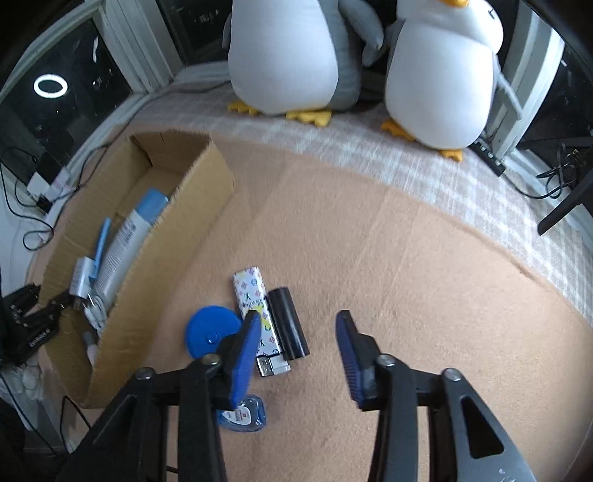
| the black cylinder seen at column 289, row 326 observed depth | 15.4 cm |
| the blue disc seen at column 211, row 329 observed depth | 15.8 cm |
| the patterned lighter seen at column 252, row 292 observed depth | 16.7 cm |
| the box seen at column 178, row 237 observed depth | 15.7 cm |
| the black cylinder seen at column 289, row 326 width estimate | 1.8 cm |
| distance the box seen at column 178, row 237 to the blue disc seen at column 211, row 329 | 7.4 cm |
